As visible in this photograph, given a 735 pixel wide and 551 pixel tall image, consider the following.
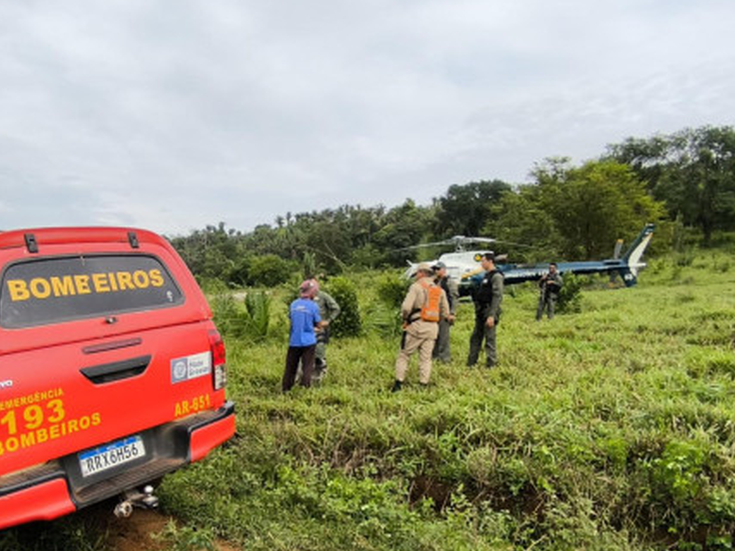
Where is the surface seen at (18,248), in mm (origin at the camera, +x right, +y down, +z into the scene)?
(-1796, -136, 2627)

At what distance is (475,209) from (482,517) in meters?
54.6

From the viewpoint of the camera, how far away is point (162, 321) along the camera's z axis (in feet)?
10.2

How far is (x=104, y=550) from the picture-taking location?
9.82 feet

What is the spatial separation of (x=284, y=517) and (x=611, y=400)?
10.8 ft

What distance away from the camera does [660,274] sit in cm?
2683

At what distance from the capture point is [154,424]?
2.90m

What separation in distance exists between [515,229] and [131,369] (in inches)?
1259

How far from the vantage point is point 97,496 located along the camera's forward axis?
250 centimetres

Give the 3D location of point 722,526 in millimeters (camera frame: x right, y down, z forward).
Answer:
(2183, 1586, 3637)

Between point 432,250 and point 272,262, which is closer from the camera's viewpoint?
point 432,250

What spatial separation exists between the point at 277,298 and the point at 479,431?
12681 millimetres

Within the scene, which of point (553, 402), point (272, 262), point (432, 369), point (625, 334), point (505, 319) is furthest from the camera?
point (272, 262)

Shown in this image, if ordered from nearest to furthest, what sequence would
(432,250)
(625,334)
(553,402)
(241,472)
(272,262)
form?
(241,472) < (553,402) < (625,334) < (432,250) < (272,262)

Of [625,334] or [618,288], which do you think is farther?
[618,288]

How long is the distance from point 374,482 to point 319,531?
2.79 ft

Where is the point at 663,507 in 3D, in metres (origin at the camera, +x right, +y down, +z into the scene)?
(1.95, 1.57, 3.85)

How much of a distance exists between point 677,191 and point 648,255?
45.7 ft

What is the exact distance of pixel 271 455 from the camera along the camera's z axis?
4.41 m

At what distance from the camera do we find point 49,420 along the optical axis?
238 centimetres

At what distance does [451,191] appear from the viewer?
2440 inches

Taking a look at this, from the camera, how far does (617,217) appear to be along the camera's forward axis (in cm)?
2979

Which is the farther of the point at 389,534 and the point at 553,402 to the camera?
the point at 553,402
